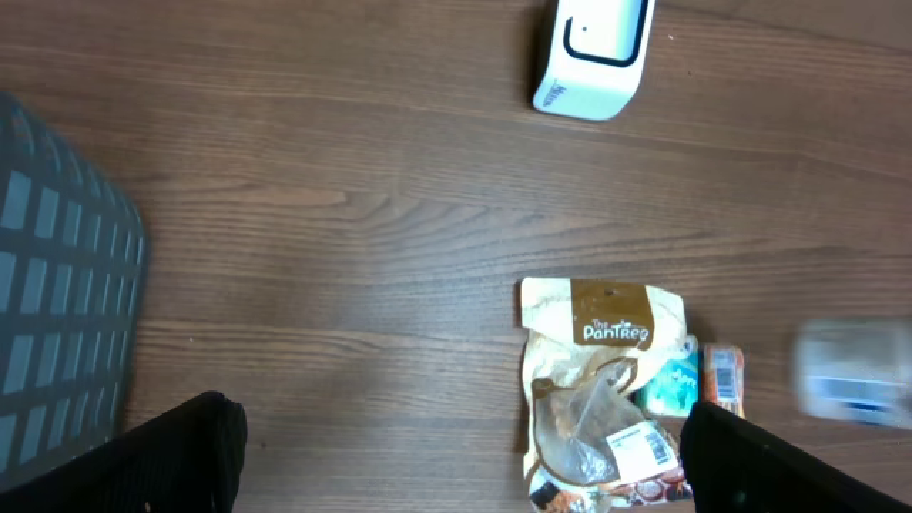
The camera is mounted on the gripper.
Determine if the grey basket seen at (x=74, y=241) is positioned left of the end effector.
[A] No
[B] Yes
B
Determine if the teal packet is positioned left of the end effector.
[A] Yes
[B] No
B
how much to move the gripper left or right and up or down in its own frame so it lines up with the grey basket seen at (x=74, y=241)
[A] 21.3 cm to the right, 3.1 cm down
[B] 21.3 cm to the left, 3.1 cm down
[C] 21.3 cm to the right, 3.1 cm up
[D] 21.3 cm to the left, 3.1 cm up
B
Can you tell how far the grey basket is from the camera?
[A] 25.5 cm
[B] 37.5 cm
A
